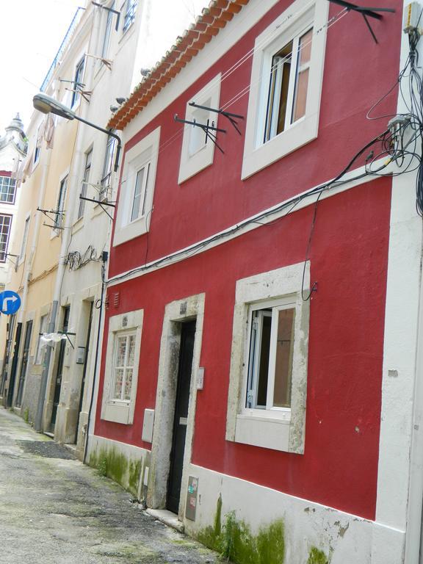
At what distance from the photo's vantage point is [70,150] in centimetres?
1645

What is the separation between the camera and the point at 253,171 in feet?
22.6

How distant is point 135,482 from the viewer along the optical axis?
8812mm

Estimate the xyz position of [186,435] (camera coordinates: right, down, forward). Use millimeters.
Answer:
(-279, 1686, 7738)

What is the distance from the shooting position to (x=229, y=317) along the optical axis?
698cm

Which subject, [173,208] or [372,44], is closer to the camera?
[372,44]

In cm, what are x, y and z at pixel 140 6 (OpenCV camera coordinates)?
(-129, -500, 1276)

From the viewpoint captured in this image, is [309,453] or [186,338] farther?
[186,338]

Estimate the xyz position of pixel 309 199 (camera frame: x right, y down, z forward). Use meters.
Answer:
(0.82, -0.69, 5.86)

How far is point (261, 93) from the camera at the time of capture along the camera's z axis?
7.20 m

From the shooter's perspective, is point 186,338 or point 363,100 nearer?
point 363,100

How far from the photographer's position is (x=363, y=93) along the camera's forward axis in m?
5.44

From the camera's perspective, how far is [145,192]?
10469 millimetres

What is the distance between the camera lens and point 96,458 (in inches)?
418

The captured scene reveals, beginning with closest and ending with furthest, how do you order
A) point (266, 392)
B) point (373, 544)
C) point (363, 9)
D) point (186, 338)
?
1. point (373, 544)
2. point (363, 9)
3. point (266, 392)
4. point (186, 338)

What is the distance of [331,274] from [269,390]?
1335 millimetres

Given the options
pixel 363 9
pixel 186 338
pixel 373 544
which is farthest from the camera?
pixel 186 338

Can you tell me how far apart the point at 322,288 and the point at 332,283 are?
0.13m

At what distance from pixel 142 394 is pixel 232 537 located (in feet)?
10.8

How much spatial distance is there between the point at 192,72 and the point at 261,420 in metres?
5.04

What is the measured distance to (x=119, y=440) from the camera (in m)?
9.79

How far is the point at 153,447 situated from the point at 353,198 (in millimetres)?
4444

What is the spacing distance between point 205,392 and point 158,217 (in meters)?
3.06
